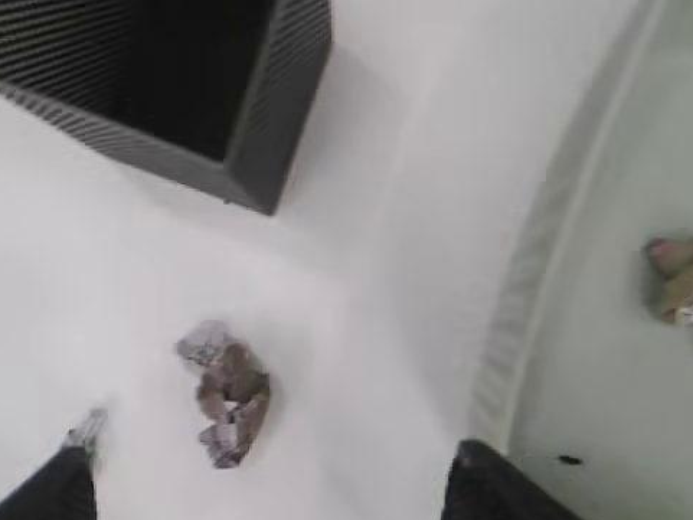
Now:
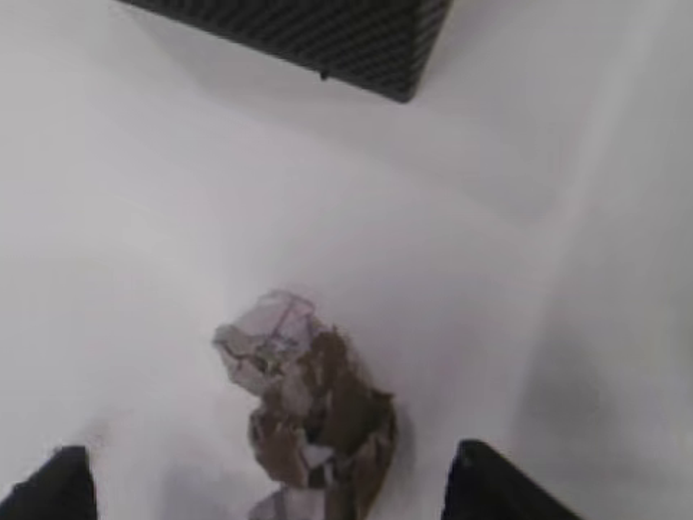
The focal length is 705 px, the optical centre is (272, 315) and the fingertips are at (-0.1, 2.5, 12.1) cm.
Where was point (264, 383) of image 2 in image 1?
[202, 371]
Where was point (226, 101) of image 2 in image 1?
[174, 216]
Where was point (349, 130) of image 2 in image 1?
[242, 232]
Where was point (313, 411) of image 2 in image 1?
[226, 384]
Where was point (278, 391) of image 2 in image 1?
[209, 374]
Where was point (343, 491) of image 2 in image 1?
[244, 423]
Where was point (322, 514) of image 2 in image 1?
[235, 436]
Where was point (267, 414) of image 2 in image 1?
[204, 386]
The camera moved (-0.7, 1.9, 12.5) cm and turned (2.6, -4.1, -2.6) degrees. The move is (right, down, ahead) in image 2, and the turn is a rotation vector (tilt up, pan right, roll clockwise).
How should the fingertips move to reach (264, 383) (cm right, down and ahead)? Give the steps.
Same point in image 1: (202, 371)
Lens distortion: small, but the shift is too small to rely on once the turn is undone
Depth by eye ~ 13.1 cm
Right of the camera = (x - centre x) * depth / focal length = (264 - 272) * 13.1 / 705 = -0.1 cm
Down from the camera = (y - centre y) * depth / focal length = (383 - 315) * 13.1 / 705 = 1.3 cm
Offset = (right, down, depth) - fingertips = (-0.1, 1.3, 13.1) - (-0.1, 2.5, 12.1) = (0.0, -1.2, 1.0) cm
Would the fingertips close on that exact spot? maybe
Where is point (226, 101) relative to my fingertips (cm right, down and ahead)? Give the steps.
Same point in image 1: (174, 216)
Lens distortion: small
With the camera's turn undone = (174, 216) rotated by (-2.6, 4.1, 2.6) degrees = (229, 246)
Disparity in y = 246 - 101 = 145 px
Pixels from centre = 246 - 315 = -69 px
Depth = (focal length * move down - pixels from centre * move ahead) / disparity = (705 * 1.9 - (-69) * 12.5) / 145 = (1339.5 - (-862.5)) / 145 = 2202 / 145 = 15.2 cm
Right of the camera = (x - centre x) * depth / focal length = (226 - 272) * 15.2 / 705 = -1.0 cm
Down from the camera = (y - centre y) * depth / focal length = (101 - 315) * 15.2 / 705 = -4.6 cm
Offset = (right, down, depth) - fingertips = (-1.0, -4.6, 15.2) - (-0.1, 2.5, 12.1) = (-0.9, -7.1, 3.1) cm
Would the fingertips close on that exact spot? no
